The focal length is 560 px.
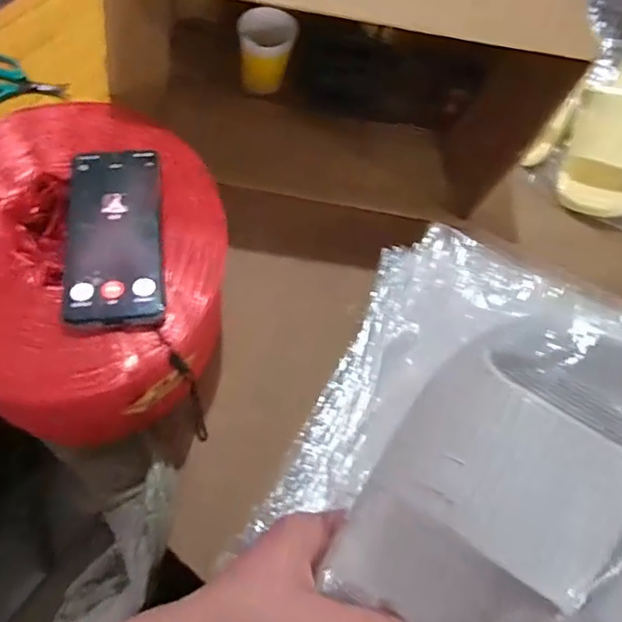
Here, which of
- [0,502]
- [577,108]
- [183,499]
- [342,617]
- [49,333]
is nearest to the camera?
[342,617]

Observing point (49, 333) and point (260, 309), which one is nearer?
point (49, 333)

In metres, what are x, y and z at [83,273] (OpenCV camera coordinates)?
(-0.177, -0.030, 0.414)

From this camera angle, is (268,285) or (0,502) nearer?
(268,285)

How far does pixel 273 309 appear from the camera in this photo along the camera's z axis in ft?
2.08

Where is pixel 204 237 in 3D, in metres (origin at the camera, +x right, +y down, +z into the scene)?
(-0.092, -0.064, 0.463)

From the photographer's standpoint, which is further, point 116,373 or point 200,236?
point 200,236

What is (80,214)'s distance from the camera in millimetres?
438

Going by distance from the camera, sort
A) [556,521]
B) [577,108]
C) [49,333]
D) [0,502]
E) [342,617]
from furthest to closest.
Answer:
1. [0,502]
2. [577,108]
3. [49,333]
4. [342,617]
5. [556,521]

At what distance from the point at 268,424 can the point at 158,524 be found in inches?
7.54

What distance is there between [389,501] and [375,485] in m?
0.01

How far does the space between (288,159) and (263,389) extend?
10.19 inches

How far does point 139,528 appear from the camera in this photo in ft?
1.51

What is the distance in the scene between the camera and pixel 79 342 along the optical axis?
401 mm

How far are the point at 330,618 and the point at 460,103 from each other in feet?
1.89

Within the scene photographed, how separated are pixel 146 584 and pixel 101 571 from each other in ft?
0.19

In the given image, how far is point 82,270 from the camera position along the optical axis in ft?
1.36

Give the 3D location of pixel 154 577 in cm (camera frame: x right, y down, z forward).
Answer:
(-12.9, 20.9, 46.8)

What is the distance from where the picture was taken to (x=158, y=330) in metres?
0.42

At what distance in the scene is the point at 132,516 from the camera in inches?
17.85

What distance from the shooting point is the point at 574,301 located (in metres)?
0.31

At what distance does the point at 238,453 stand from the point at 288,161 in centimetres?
32.6

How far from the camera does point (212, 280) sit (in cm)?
44.8
